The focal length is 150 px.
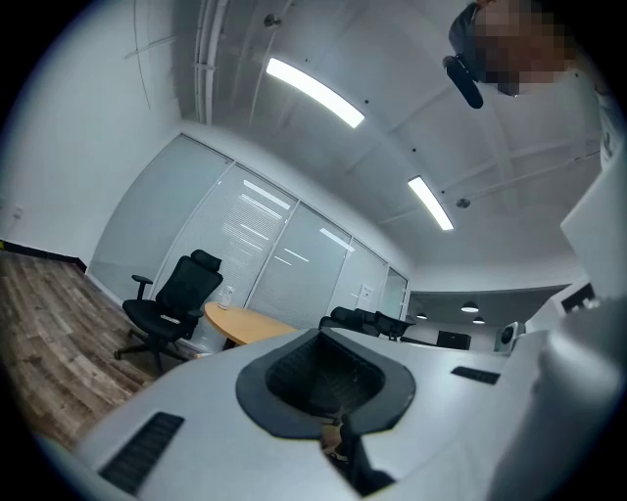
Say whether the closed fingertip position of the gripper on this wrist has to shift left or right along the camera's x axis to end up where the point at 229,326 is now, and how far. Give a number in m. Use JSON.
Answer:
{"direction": "left", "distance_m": 0.506}

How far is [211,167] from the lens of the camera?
1583 mm

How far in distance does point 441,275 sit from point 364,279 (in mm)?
1905

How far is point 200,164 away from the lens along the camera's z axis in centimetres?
151.4

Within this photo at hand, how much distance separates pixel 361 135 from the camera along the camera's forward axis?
1.96 metres

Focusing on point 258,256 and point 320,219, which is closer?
point 258,256

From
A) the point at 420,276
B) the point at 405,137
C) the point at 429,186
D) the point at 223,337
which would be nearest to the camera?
the point at 223,337

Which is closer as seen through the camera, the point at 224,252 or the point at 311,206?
the point at 224,252

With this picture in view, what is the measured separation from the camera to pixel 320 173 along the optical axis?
239.4 centimetres

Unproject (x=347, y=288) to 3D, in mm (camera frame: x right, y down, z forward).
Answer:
(501, 564, 2253)

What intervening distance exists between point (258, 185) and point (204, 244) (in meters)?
1.04

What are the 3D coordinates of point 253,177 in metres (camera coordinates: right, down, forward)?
(-0.867, -1.049, 1.852)

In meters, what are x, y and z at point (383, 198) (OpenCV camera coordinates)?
(1.440, -1.148, 2.860)

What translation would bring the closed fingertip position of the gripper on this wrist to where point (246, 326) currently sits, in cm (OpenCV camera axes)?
(-47.9, 45.5, 78.8)

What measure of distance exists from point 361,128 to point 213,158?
7.345ft

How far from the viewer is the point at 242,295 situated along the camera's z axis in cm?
158.1

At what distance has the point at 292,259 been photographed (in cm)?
192.4

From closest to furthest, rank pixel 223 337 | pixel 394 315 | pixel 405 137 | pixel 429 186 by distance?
pixel 223 337
pixel 405 137
pixel 429 186
pixel 394 315

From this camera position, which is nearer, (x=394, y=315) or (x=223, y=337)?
(x=223, y=337)

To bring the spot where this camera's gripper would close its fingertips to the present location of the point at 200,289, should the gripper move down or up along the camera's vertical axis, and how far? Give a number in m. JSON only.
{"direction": "down", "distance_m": 0.307}

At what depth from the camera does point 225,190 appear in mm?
1654

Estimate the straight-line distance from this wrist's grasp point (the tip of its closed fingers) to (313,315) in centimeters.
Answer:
198.6

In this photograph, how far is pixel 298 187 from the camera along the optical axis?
7.052 feet

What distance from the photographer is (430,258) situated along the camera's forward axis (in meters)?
3.04

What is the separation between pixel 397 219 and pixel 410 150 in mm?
1644

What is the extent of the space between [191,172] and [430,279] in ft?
15.47

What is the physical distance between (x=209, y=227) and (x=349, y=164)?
253.8 cm
